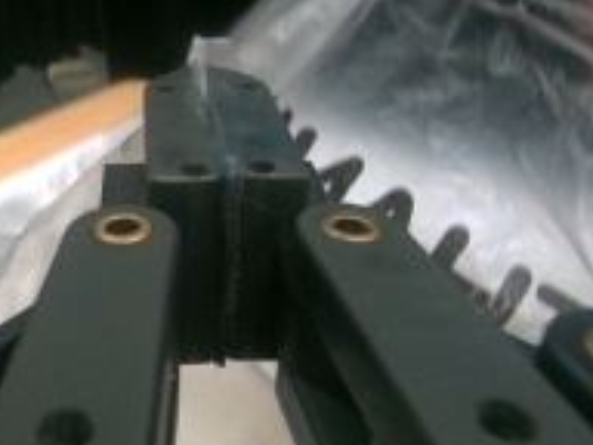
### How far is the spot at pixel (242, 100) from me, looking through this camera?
Roughly 4.3 inches.

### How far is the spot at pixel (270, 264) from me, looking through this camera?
Roughly 3.6 inches.

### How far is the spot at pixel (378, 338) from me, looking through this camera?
Roughly 2.5 inches.

